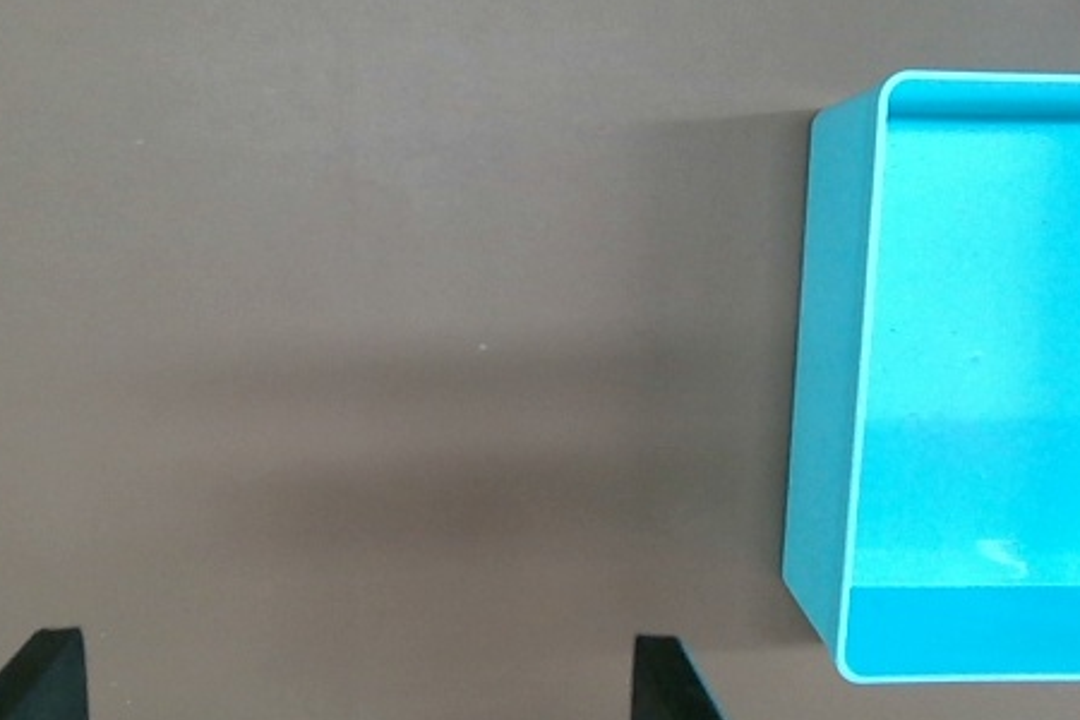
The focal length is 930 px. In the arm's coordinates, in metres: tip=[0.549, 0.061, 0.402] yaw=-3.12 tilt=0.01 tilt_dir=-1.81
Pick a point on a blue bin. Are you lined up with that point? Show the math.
Blue bin: at (819, 462)
Where the gripper would land: (404, 349)
Gap right in the picture ≈ 0.237 m
Gap up in the picture ≈ -0.062 m
Picture right, in the arm's axes = (cos(yaw), sin(yaw)) = (cos(-3.12), sin(-3.12)) = (-1.000, -0.022)
Picture up, in the arm's axes = (-sin(yaw), cos(yaw)) = (0.022, -1.000)
Move = gap right * picture right + gap up * picture up = 0.237 * (-1.000, -0.022) + (-0.062) * (0.022, -1.000) = (-0.238, 0.057) m
Target = tip + move = (0.549, 0.061) + (-0.238, 0.057) = (0.311, 0.118) m
Distance to move = sqrt((-0.238)^2 + 0.057^2) = 0.245 m
Lined up (within 0.02 m)? 0.245 >= 0.02, so no
